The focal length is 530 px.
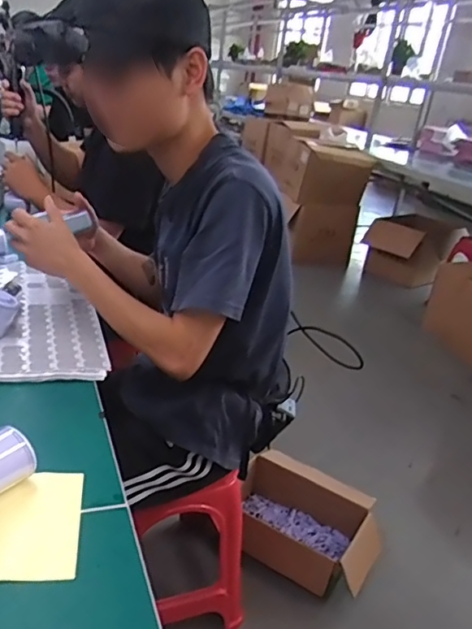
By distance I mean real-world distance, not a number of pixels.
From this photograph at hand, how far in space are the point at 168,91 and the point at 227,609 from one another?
1.041m

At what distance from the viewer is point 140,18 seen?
71.6 centimetres

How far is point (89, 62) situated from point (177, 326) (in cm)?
37.2

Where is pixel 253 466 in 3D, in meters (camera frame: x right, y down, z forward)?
(0.048, 0.447, 1.498)

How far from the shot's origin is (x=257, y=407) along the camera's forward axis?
0.945 m

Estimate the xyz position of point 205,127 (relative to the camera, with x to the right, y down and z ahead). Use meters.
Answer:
(-0.047, -0.273, 0.825)

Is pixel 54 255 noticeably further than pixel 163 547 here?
No

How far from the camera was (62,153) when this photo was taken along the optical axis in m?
1.557

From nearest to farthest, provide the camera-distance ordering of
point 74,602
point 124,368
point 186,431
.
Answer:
1. point 74,602
2. point 186,431
3. point 124,368

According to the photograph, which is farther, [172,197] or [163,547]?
[163,547]

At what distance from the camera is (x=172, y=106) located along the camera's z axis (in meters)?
0.779

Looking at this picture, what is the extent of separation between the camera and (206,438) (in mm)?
900

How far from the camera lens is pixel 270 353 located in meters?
0.942

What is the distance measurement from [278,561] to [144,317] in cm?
81.2

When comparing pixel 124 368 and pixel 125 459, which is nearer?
pixel 125 459

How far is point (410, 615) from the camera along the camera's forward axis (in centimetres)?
117.6

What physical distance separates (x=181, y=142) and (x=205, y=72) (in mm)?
99

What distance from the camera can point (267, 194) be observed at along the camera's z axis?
76.5 centimetres

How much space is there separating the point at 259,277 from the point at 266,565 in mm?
846

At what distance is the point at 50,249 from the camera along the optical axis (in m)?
0.790

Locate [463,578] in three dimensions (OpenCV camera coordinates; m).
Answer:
(0.663, 0.771, 1.478)

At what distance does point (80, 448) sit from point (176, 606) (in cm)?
68.0

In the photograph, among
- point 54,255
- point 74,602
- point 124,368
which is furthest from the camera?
point 124,368
